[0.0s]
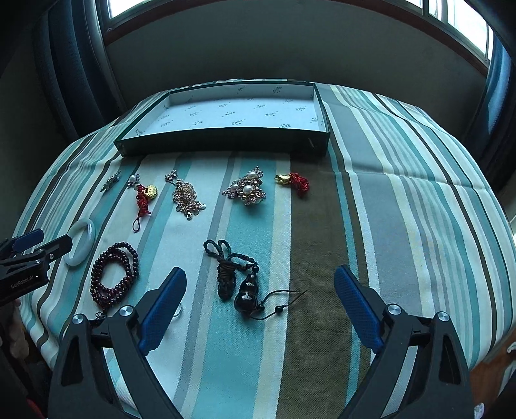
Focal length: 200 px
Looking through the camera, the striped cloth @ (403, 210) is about 7.1 in away.
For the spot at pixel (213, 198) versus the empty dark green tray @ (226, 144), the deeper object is the empty dark green tray @ (226, 144).
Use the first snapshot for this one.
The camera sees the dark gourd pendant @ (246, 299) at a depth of 5.2 in.
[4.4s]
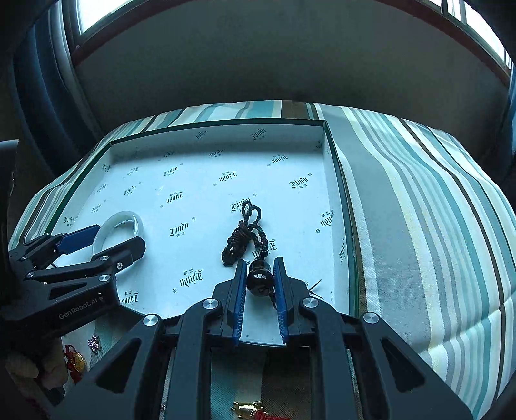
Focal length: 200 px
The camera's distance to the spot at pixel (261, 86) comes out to 21.6 in.
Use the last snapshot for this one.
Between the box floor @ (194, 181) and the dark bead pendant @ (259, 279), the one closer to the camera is the dark bead pendant.
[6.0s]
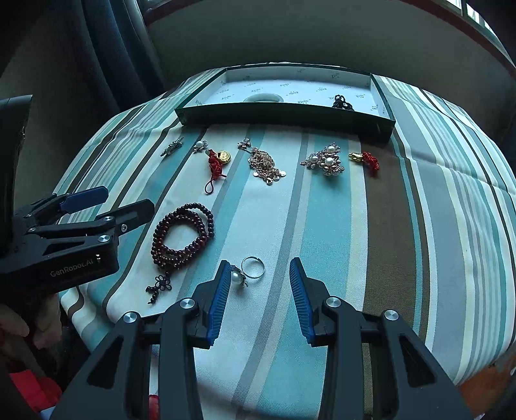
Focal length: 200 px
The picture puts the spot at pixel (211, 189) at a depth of 8.3 in.
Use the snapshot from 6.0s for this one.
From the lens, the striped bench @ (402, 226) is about 6.1 in away.
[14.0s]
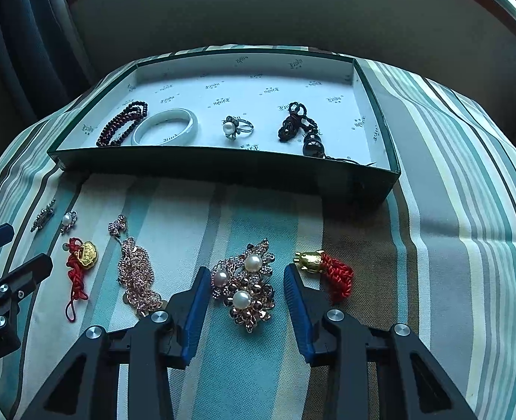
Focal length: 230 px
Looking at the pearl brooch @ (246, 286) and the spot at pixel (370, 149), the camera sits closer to the pearl brooch @ (246, 286).
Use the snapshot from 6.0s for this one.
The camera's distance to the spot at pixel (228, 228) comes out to 7.2 in.
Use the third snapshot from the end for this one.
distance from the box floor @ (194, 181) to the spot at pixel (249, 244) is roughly 4.0 in
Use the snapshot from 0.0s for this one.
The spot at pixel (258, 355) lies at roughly 4.6 in from the camera.
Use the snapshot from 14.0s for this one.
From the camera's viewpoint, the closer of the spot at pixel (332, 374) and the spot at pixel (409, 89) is the spot at pixel (332, 374).
